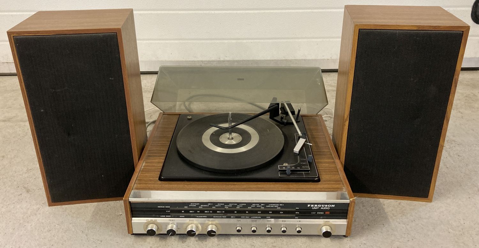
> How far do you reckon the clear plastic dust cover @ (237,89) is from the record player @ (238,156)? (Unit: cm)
26.4 cm
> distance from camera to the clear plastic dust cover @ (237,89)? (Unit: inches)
68.1 in
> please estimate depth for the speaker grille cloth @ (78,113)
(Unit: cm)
146.5 cm
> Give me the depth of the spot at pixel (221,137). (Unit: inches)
62.5 in
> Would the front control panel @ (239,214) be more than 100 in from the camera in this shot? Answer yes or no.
no
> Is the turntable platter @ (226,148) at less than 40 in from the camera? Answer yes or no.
no
